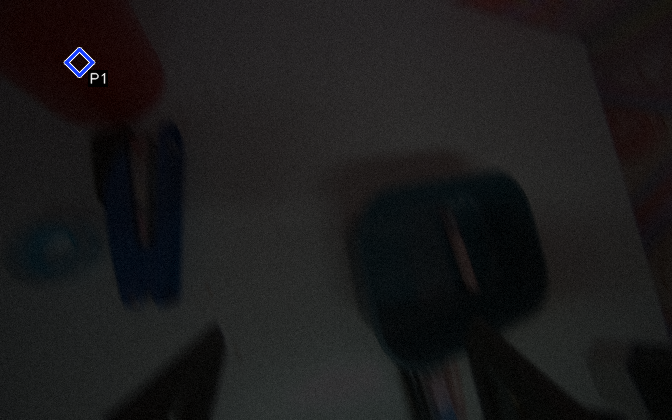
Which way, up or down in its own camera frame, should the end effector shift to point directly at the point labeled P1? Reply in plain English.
Move up in the image.
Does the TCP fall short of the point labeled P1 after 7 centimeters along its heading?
yes
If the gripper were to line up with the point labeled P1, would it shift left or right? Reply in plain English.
Left, judging by the image.
